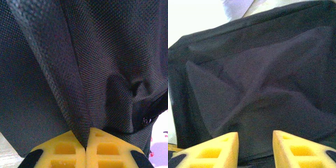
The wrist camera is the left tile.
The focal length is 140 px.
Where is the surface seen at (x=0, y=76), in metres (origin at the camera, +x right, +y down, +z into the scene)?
(-0.063, -0.006, 0.103)

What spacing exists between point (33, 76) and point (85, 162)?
7.2 centimetres

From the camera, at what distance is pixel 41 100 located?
0.11m

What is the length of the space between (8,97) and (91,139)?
0.252 ft

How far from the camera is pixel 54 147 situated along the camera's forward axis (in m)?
0.07

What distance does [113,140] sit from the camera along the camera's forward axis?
2.87 inches

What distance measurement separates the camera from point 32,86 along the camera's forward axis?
0.11 metres

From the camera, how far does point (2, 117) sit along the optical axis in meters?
0.12

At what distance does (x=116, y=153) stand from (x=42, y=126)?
0.242ft

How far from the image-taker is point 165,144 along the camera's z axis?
661mm

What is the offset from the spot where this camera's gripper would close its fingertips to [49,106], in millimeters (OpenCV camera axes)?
(-29, -11, 18)

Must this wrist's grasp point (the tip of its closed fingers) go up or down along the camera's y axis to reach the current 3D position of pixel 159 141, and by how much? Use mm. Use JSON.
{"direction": "down", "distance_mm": 254}

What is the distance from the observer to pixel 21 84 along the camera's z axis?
0.352 ft

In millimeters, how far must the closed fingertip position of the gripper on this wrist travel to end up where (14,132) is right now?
70

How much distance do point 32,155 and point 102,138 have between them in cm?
3.7

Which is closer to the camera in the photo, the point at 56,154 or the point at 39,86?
the point at 56,154

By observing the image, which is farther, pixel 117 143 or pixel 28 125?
pixel 28 125

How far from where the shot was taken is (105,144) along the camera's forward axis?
0.07m

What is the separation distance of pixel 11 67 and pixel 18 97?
0.03 metres

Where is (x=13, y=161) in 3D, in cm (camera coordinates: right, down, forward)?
(-7.4, 8.2, 14.4)

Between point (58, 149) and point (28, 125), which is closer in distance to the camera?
point (58, 149)

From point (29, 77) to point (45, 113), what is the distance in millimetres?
33

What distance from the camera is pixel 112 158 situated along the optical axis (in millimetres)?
59

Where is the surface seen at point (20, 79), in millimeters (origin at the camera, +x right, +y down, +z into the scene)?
(-49, -3, 106)

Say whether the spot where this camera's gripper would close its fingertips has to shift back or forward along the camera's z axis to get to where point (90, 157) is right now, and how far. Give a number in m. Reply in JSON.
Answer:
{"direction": "back", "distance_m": 0.037}
